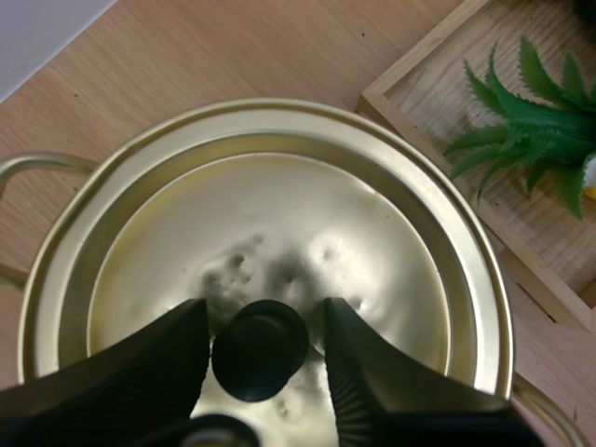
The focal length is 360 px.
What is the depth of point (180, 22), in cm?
21.3
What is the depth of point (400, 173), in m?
0.131
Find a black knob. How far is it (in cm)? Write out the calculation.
Position in the image: (260, 348)
Endpoints: (223, 388), (297, 313)
Span in pixels = sqrt((297 - 223)^2 + (388 - 313)^2) = 105 px
Physical span ≈ 3.4 cm
Depth = focal length * physical span / span in pixels = 360 * 3.4 / 105 = 11.7 cm
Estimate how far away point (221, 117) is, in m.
0.131
